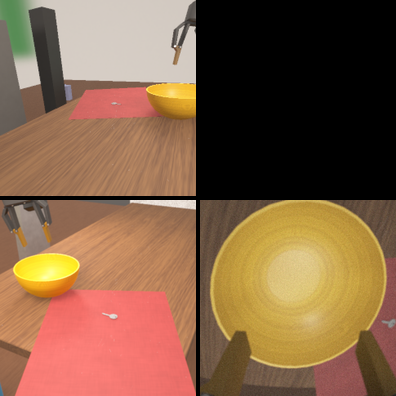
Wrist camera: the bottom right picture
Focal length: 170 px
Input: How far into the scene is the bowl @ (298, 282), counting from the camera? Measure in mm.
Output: 240 mm
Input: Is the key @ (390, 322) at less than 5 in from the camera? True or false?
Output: False
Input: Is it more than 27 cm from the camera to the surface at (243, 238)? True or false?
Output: False
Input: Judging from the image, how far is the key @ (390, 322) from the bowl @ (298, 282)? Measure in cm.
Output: 22.0 cm
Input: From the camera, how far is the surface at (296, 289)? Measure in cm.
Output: 24.3 cm
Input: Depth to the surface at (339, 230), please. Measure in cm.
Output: 18.2 cm
